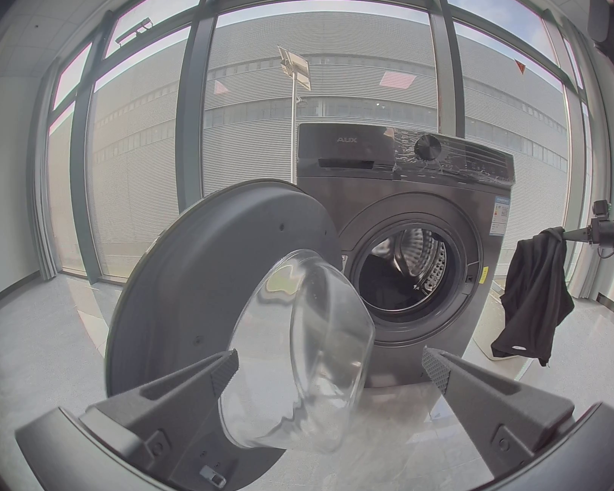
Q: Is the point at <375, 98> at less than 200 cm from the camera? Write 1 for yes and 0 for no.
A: 1
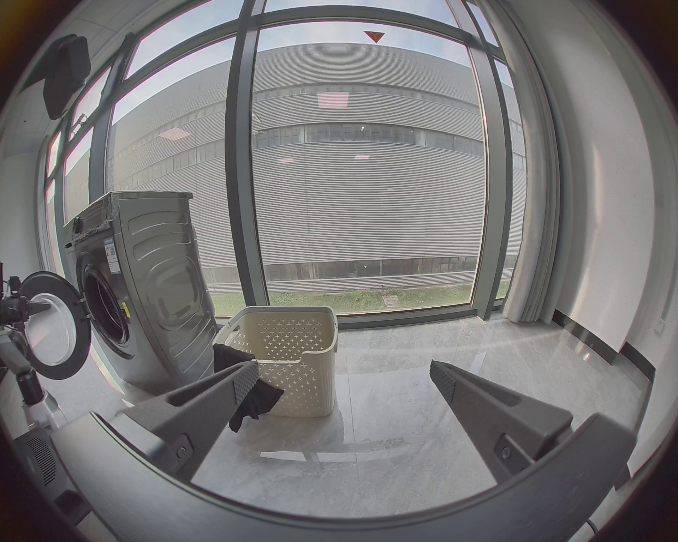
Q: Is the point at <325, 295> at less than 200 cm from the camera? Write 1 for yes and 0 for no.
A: 1
